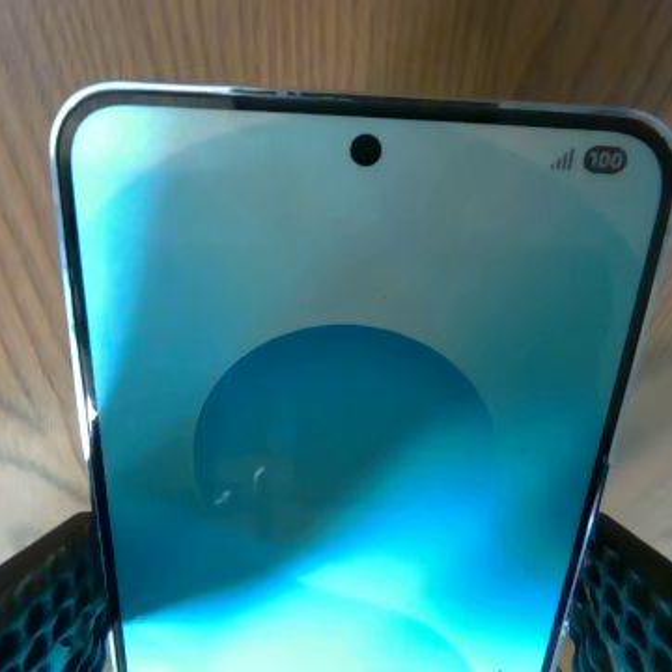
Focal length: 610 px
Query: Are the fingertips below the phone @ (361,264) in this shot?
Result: Yes.
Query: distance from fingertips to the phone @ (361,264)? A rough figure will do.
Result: Distance is 5 centimeters.
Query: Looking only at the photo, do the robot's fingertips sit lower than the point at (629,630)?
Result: No.
